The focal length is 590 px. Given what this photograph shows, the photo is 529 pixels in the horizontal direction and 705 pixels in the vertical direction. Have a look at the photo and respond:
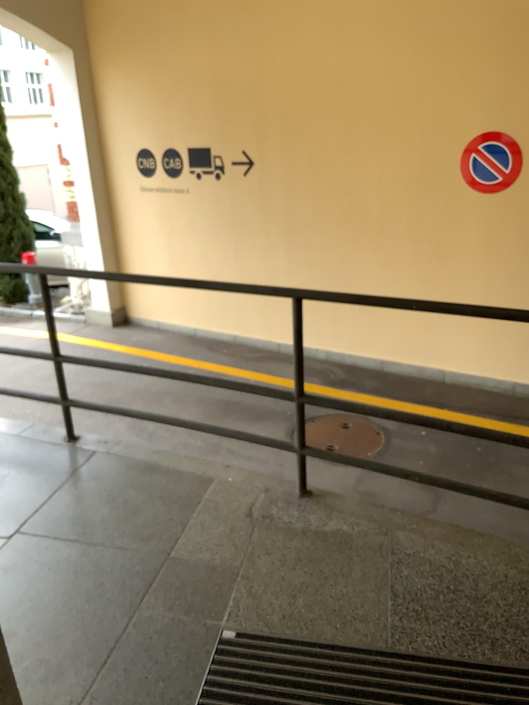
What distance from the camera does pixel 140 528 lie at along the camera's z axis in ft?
7.93

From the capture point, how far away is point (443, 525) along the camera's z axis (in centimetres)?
237

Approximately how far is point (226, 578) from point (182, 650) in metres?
0.32

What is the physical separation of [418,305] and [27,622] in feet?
5.78

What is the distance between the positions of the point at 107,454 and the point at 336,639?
1584mm

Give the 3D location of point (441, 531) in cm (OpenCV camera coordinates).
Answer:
(70, 73, 232)

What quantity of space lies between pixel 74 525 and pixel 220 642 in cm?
88

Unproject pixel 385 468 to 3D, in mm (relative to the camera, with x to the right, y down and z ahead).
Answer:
(456, 460, 2207)

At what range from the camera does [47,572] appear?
219cm

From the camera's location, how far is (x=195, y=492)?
2648 mm

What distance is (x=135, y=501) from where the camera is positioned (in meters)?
2.60

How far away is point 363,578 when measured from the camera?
83.0 inches

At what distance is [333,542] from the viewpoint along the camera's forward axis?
2.30 metres

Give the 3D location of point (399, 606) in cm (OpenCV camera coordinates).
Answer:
(45, 87, 198)

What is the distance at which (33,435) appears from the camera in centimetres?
324

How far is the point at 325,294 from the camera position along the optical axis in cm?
222

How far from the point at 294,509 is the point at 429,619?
2.41 feet
